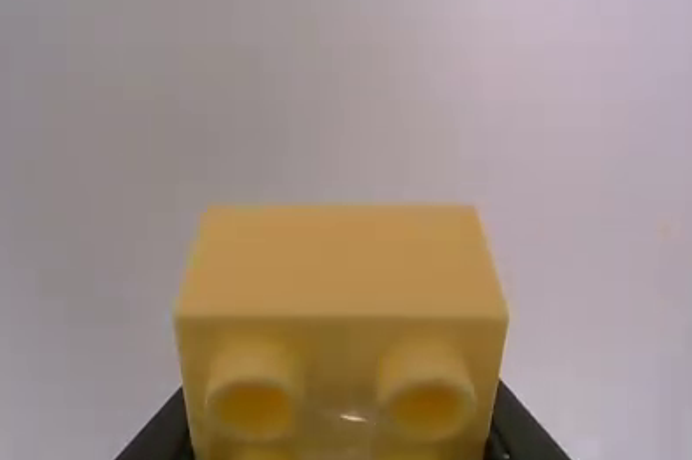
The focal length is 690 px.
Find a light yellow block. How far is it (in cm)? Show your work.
Location: (341, 330)
Opposite edges: (183, 372), (497, 372)
Apparent size = 497 - 183 = 314 px
Physical size: about 3.1 cm
Distance from the camera = focal length * physical size / apparent size = 690 * 3.1 / 314 = 6.8 cm
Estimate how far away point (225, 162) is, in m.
0.17
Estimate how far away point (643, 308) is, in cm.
17.9
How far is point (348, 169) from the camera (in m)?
0.17
